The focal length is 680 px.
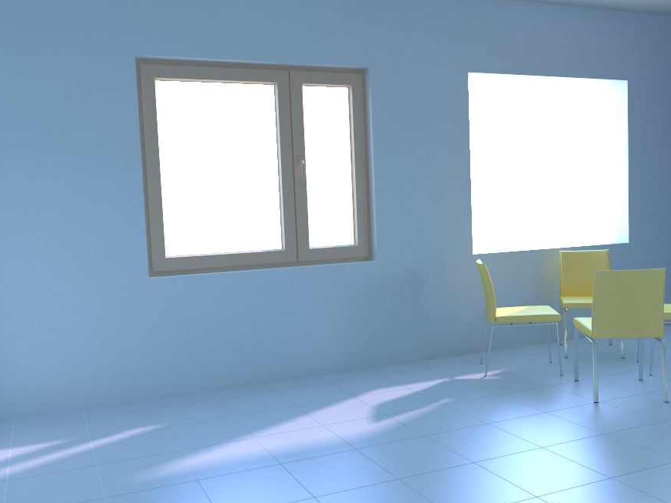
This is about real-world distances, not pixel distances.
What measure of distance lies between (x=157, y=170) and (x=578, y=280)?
9.92 ft

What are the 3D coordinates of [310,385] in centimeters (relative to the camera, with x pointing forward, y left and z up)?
(417, 15, -82)

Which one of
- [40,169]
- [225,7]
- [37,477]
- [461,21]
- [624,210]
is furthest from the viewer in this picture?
[624,210]

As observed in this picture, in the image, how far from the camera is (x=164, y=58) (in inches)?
157

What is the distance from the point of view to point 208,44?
4.04 metres

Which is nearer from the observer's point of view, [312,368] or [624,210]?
[312,368]

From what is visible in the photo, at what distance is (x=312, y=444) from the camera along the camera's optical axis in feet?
10.2

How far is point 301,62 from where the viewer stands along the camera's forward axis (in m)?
4.28

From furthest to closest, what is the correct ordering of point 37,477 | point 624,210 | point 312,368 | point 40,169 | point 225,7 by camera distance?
point 624,210 > point 312,368 > point 225,7 > point 40,169 > point 37,477

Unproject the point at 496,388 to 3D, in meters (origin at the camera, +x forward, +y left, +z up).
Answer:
(3.92, -0.93, -0.79)

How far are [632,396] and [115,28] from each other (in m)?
3.47

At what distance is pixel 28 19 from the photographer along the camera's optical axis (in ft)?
12.0

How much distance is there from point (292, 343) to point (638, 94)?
339cm

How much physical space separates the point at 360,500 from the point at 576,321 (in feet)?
6.54

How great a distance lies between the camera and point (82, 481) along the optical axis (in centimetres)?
277

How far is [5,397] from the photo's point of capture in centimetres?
367

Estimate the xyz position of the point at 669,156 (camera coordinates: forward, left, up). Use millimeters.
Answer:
(5561, -2711, 766)

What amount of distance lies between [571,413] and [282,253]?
1945 mm

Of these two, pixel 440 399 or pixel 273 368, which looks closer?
pixel 440 399

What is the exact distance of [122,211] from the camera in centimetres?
388

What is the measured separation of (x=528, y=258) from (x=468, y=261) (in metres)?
0.53

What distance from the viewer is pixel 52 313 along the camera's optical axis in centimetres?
375

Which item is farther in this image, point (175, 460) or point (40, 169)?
point (40, 169)
